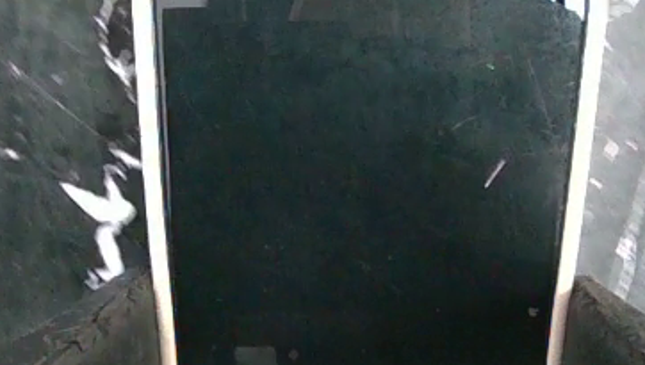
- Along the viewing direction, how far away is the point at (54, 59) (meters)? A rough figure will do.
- Depth: 0.14 meters.
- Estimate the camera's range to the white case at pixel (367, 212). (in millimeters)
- The depth is 132 millimeters.
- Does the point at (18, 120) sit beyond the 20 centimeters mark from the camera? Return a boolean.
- False
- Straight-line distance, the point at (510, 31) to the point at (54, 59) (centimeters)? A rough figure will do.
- Somewhere around 8 centimeters.
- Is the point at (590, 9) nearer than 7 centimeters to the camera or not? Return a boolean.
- False
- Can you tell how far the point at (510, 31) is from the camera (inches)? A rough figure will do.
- It's roughly 5 inches from the lens.
